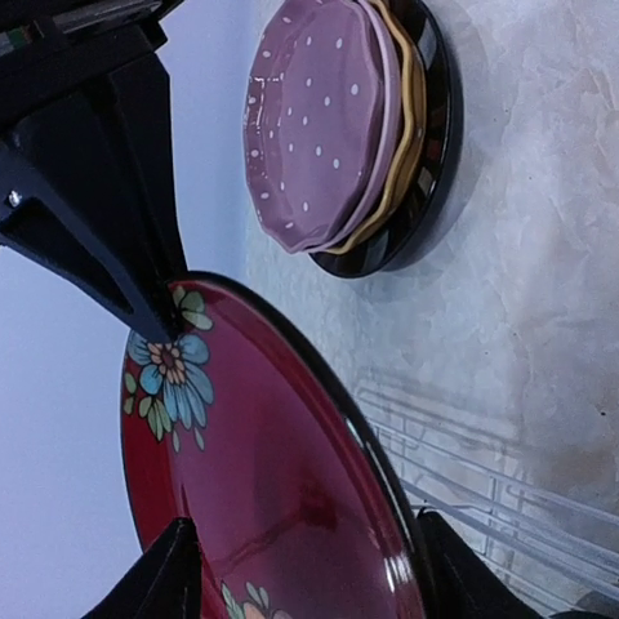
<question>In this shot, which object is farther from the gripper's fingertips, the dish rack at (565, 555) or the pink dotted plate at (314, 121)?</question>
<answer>pink dotted plate</answer>
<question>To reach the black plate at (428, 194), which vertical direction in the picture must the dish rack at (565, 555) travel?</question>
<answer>up</answer>
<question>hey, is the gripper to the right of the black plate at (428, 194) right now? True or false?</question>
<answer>false</answer>
